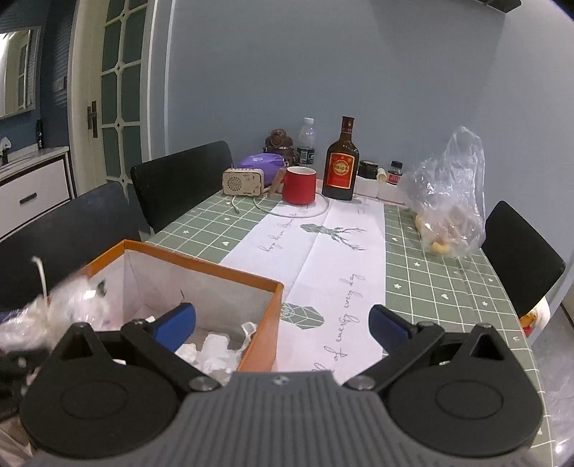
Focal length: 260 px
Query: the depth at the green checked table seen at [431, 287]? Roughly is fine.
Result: 0.44 m
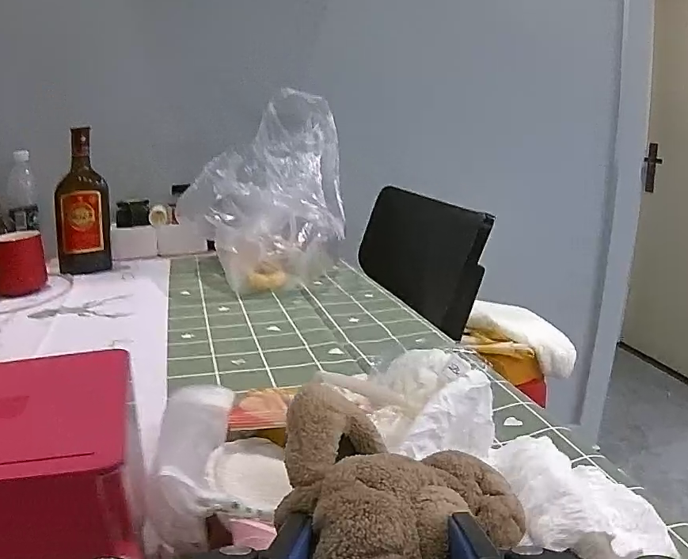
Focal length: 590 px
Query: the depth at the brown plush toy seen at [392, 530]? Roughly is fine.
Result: 0.13 m
